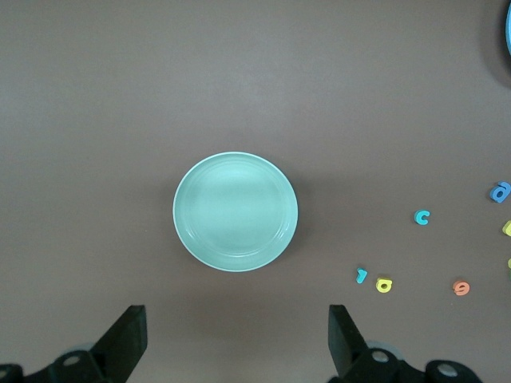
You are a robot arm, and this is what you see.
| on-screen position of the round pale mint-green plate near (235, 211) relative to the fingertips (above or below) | above |
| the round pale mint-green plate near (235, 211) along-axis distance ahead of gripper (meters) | 0.349 |
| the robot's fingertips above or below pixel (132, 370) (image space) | above |
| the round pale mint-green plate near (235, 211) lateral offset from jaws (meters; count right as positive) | -0.028 |
